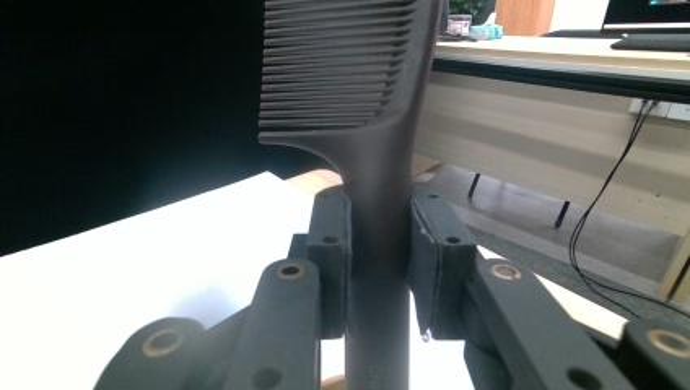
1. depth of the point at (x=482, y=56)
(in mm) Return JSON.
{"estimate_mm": 1087}
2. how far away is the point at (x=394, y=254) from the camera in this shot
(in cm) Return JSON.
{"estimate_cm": 9.1}
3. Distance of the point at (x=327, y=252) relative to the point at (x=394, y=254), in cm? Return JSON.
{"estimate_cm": 2.6}
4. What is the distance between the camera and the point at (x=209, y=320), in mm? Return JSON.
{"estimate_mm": 288}
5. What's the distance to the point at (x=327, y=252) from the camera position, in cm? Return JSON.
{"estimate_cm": 7.2}
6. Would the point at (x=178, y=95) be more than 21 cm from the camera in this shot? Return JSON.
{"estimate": true}
